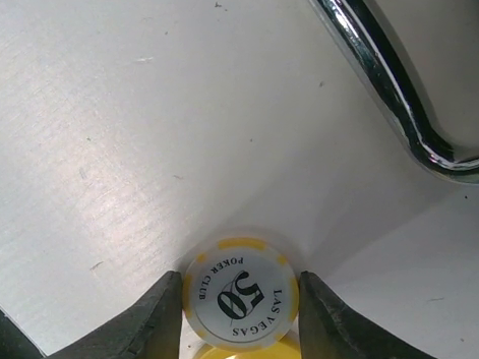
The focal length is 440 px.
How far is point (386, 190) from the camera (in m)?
0.141
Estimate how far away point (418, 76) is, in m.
0.129
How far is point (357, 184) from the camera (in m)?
0.141
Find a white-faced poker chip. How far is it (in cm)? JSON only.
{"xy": [241, 295], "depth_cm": 14.4}
